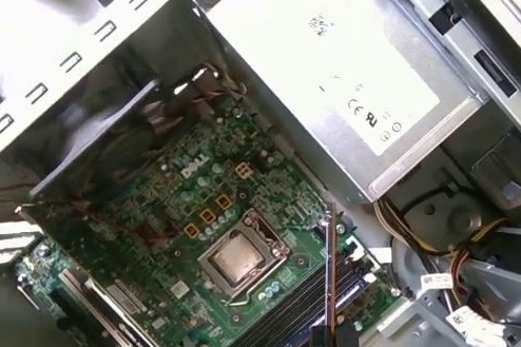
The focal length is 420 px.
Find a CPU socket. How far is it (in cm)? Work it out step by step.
Pixel: (251, 250)
Edges: (215, 283), (272, 229)
Size in the image = sqrt((272 - 215)^2 + (283 - 229)^2) = 79 px
Actual size ≈ 6.8 cm
Distance from the camera = focal length * actual size / size in the image = 420 * 6.8 / 79 = 36.2 cm
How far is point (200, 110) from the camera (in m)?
0.325
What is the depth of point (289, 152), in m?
0.358
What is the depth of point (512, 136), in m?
0.213
